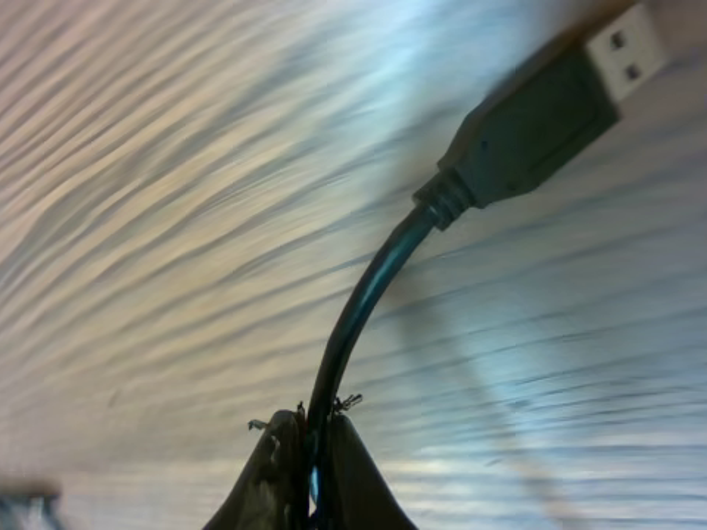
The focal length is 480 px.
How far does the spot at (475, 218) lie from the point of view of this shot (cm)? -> 11cm
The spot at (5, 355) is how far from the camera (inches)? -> 8in
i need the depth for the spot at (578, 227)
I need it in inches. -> 4in
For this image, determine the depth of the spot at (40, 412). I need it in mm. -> 225mm
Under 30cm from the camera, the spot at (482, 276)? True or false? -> true
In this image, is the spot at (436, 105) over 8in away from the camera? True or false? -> false
